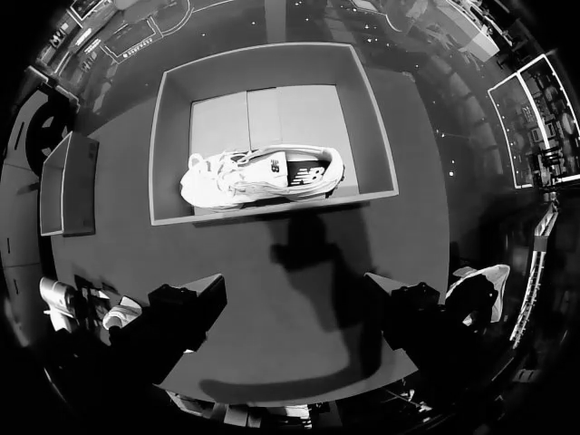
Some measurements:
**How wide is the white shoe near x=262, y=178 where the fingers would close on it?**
78 millimetres

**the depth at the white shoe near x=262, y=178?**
274 millimetres

